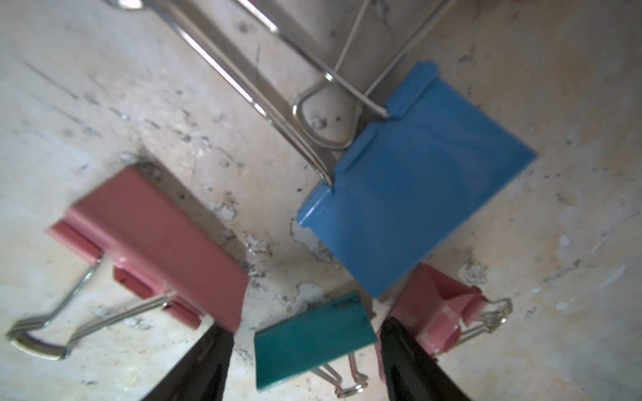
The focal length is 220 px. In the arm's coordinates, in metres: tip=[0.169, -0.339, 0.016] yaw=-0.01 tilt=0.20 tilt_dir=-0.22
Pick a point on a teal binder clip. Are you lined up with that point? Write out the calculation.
Teal binder clip: at (297, 346)
Where the gripper would land: (311, 328)
Error right in the picture ≈ -0.007 m
Error up in the picture ≈ 0.000 m
Picture right, in the arm's axes = (cos(yaw), sin(yaw)) = (cos(-0.01), sin(-0.01)) = (1.000, -0.010)
Picture up, in the arm's axes = (-sin(yaw), cos(yaw)) = (0.010, 1.000)
Move = error right · picture right + error up · picture up = -0.007 · (1.000, -0.010) + 0.000 · (0.010, 1.000) = (-0.007, 0.000) m
Goal = tip + move = (0.169, -0.339) + (-0.007, 0.000) = (0.162, -0.339) m
Distance to move = √((-0.007)² + 0.000²) = 0.007 m
Lined up (within 0.02 m)? 0.007 < 0.02, so yes
